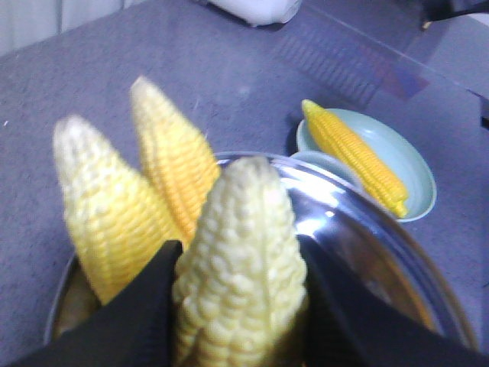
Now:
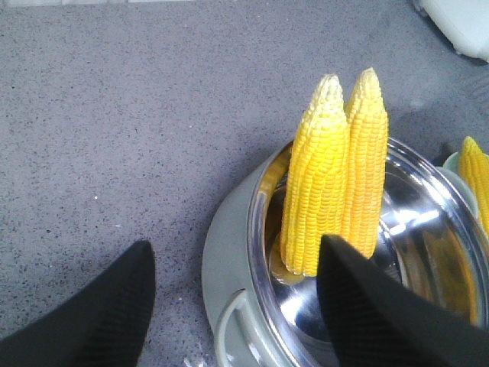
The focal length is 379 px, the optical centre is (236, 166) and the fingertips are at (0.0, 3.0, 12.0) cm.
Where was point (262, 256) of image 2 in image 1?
out of view
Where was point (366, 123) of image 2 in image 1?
[175, 159]
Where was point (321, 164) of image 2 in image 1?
[131, 267]
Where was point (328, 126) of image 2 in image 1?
[107, 206]
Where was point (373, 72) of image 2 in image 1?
[145, 83]
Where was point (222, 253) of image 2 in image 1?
out of view
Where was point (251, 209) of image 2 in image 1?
out of view
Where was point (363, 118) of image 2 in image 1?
[166, 154]
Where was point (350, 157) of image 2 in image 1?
[180, 219]
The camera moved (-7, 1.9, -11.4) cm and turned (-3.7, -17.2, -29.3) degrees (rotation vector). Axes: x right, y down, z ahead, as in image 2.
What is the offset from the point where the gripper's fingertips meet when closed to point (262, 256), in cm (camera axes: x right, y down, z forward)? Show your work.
Match in image 1: out of view, so can't triangulate
Estimated depth ~ 26.0 cm
Right of the camera = (x - centre x) * depth / focal length = (262 - 236) * 26.0 / 379 = 1.8 cm
Down from the camera = (y - centre y) * depth / focal length = (256 - 166) * 26.0 / 379 = 6.2 cm
From the fingertips = (right, down, depth) - fingertips = (1.8, 6.2, 26.0) - (0.0, 3.0, 12.0) = (1.8, 3.2, 14.0) cm
Between the fingers? no
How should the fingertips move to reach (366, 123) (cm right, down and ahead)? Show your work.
Match in image 1: (175, 159)
Lens distortion: small
With the camera's turn undone = (175, 159) rotated by (3.7, 17.2, 29.3) degrees = (302, 135)
Disparity in x = 302 - 366 = -64 px
Pixels from centre = 302 - 236 = 66 px
Depth = (focal length * move right - pixels from centre * move ahead) / disparity = (379 * (-7) - 66 * (-11.4)) / (-64) = (-2653 - (-752.4)) / (-64) = -1900.6 / (-64) = 29.7 cm
Right of the camera = (x - centre x) * depth / focal length = (366 - 236) * 29.7 / 379 = 10.2 cm
Down from the camera = (y - centre y) * depth / focal length = (123 - 166) * 29.7 / 379 = -3.4 cm
From the fingertips = (right, down, depth) - fingertips = (10.2, -3.4, 29.7) - (0.0, 3.0, 12.0) = (10.2, -6.4, 17.7) cm
Between the fingers? no
